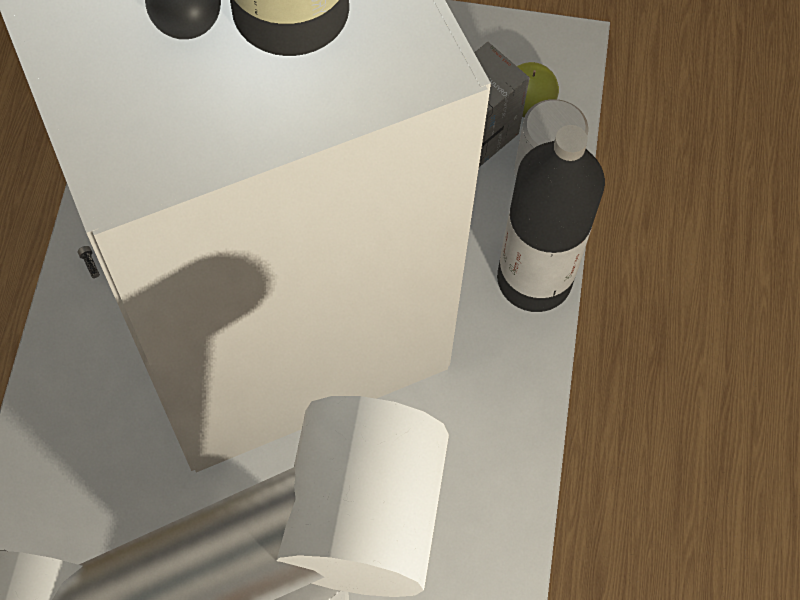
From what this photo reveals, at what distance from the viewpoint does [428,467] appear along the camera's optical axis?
2.963 ft

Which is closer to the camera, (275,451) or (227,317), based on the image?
(227,317)

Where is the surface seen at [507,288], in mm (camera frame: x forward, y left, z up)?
(1497, -122, 13)

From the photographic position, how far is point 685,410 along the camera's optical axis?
7.959 ft

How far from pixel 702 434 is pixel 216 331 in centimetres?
147.5

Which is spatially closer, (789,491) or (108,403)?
(108,403)

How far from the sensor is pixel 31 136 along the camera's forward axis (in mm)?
2636

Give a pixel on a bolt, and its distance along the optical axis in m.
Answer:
(88, 260), 1.516 m

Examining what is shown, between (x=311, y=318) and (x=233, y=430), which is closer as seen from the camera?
(x=311, y=318)

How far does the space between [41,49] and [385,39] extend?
0.828 ft

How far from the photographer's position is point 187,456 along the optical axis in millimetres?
1385

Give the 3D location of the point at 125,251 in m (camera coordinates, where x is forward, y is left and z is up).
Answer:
(0.946, 0.196, 0.035)

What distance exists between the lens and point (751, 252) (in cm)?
256.0

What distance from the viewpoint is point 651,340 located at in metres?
2.481

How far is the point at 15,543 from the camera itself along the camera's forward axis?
54.92 inches

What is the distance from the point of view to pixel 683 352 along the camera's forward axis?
8.112 feet

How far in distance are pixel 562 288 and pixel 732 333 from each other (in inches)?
43.93

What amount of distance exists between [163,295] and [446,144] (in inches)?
9.81
